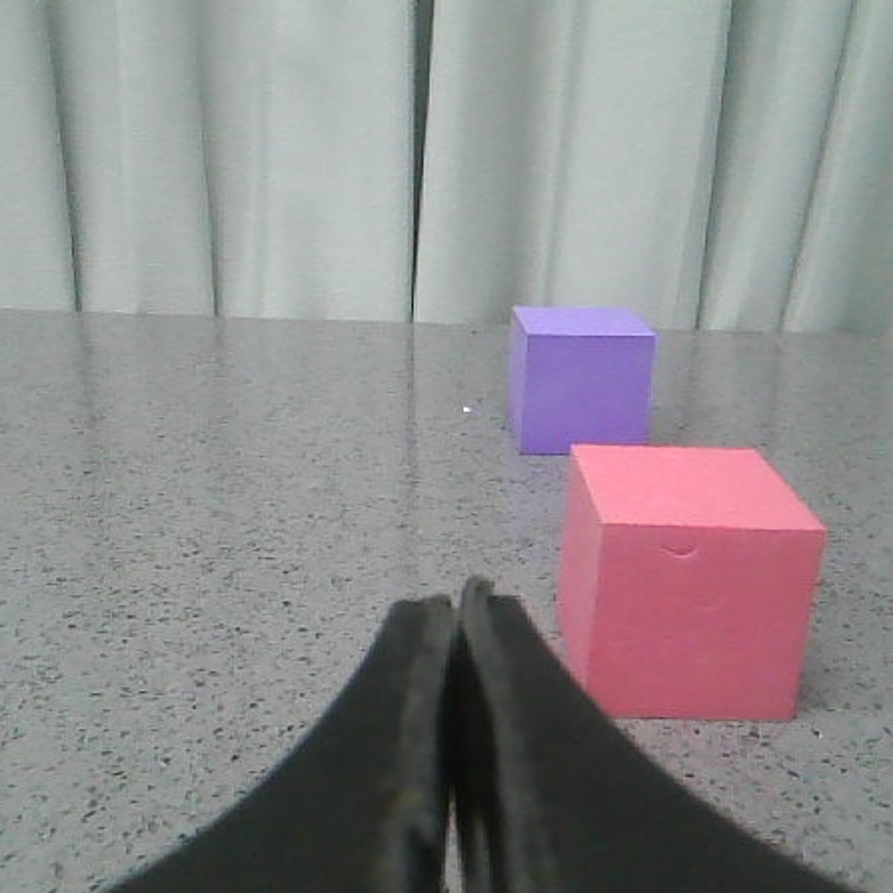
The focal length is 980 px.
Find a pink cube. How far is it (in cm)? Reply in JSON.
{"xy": [694, 548], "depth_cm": 25.7}
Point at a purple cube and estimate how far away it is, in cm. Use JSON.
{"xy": [582, 360], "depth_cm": 45.4}
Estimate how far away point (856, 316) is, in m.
0.74
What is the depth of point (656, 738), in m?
0.27
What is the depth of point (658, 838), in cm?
6.9
